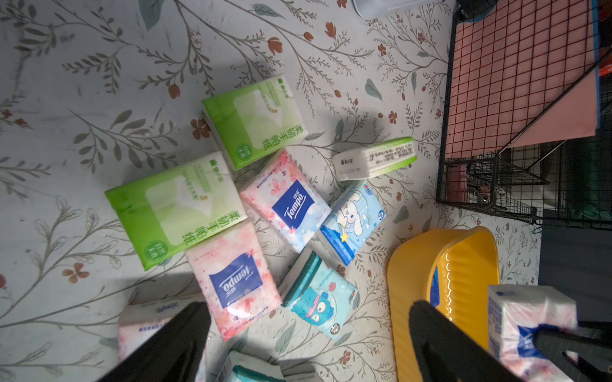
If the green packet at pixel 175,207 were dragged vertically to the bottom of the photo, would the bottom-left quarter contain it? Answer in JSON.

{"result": "yes"}

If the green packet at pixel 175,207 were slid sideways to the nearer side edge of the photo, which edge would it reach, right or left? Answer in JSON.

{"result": "left"}

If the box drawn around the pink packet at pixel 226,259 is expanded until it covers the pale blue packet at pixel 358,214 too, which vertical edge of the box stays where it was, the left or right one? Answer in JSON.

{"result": "left"}

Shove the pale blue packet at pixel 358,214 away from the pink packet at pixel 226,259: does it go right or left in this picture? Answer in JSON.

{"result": "right"}

